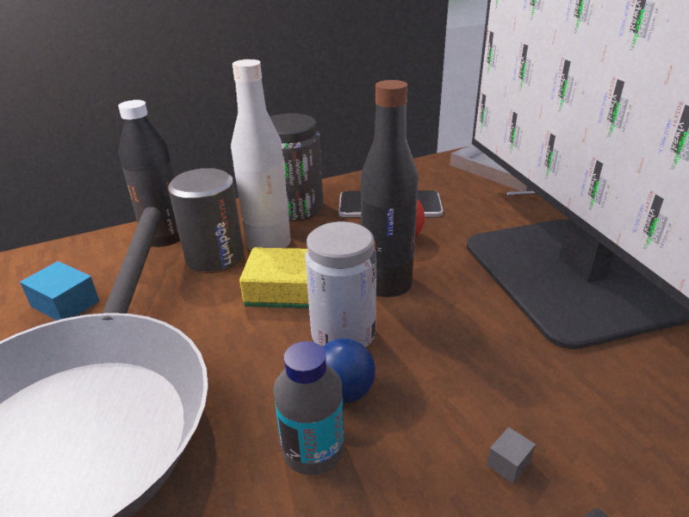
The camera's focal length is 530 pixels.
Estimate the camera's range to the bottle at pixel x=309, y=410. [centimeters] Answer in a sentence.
From where the picture was taken, the bottle at pixel x=309, y=410 is about 38.0 cm away.
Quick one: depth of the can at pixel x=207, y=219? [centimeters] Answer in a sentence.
Along the camera's viewing axis, the can at pixel x=207, y=219 is 61.0 cm out.
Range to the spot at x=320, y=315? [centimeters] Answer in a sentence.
Looking through the camera, the spot at x=320, y=315 is about 50.6 cm away.
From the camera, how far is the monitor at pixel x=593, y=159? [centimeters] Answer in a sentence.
The photo places the monitor at pixel x=593, y=159 at a depth of 54.4 cm.
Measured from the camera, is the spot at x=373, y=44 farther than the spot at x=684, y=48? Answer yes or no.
Yes
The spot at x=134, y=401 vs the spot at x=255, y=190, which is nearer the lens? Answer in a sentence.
Of the two, the spot at x=134, y=401 and the spot at x=255, y=190, the one nearest the camera is the spot at x=134, y=401.
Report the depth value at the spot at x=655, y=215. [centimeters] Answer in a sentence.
The photo places the spot at x=655, y=215 at a depth of 47.9 cm.
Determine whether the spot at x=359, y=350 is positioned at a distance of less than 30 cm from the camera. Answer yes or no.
No
